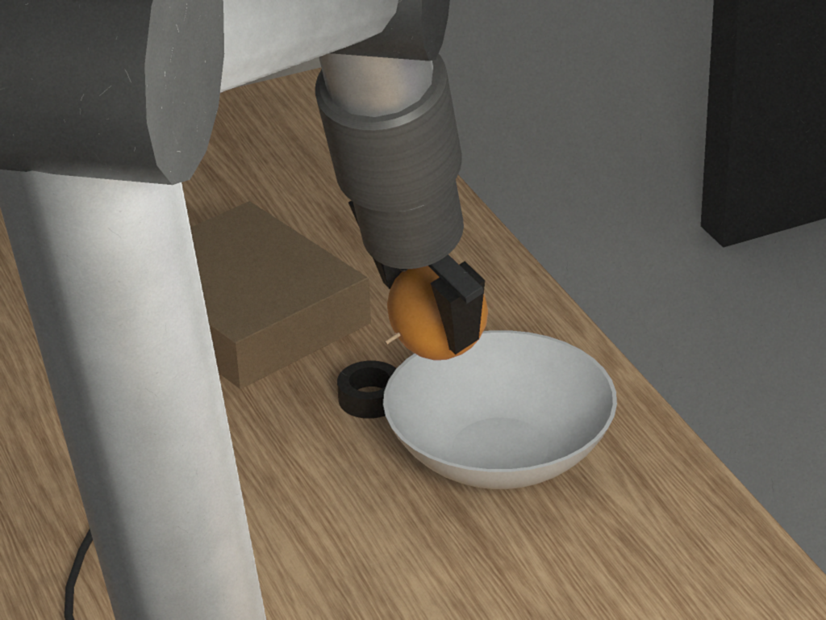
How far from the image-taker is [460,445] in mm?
1568

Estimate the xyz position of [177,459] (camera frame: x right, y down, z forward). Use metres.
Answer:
(-0.083, 0.053, 0.733)

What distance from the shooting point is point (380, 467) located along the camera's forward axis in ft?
5.11

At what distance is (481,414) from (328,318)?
161 mm

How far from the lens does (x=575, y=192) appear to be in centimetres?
334.9

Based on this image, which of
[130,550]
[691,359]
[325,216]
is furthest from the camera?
[691,359]

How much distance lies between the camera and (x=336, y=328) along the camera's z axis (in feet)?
5.53

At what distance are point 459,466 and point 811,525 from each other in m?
1.29

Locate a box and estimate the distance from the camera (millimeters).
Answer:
(272, 293), 1669 millimeters

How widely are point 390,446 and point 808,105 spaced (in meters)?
1.71

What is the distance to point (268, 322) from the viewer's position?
5.366 feet

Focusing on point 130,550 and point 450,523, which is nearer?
point 130,550

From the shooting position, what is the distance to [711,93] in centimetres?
310.4

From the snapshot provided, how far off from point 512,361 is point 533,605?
0.801 ft

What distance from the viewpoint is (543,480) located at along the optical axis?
1.50 m

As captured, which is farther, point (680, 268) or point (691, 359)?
point (680, 268)

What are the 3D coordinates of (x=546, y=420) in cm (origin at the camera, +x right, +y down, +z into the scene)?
(10.2, 8.4, 158.8)

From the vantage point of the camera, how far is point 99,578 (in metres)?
1.46
